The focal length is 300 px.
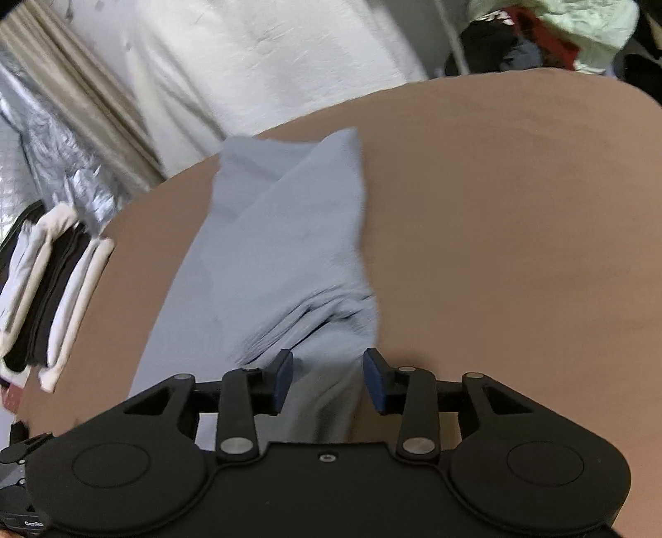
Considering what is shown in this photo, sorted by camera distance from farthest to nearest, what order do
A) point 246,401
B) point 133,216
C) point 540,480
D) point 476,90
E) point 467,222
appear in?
point 133,216
point 476,90
point 467,222
point 246,401
point 540,480

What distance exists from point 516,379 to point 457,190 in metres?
0.153

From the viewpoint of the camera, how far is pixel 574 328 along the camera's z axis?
4.94 inches

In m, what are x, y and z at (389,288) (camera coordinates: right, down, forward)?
(0.043, 0.003, 0.201)

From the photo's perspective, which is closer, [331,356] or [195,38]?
[331,356]

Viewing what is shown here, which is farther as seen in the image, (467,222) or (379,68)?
(379,68)

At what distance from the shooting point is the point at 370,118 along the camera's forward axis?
353mm

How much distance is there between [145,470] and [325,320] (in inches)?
5.48

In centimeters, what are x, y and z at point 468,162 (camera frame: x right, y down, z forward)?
(12.5, -10.5, 23.2)

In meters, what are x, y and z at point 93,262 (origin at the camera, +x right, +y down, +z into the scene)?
(-0.521, -0.050, 0.559)

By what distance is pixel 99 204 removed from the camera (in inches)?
40.62

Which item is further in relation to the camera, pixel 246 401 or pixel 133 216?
pixel 133 216

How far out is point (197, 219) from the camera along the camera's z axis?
41.8 centimetres

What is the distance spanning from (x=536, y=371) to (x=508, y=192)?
13.7 cm

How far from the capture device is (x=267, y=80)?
0.627 metres

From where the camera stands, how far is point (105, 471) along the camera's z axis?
0.128 feet

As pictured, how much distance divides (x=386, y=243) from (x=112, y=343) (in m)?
0.381

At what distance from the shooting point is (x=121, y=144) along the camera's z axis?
1015mm

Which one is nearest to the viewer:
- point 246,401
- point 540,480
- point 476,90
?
point 540,480

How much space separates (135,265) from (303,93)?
542mm

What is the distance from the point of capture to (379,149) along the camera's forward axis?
30.2 centimetres

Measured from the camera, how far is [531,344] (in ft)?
0.446

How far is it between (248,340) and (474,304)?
5.46 inches
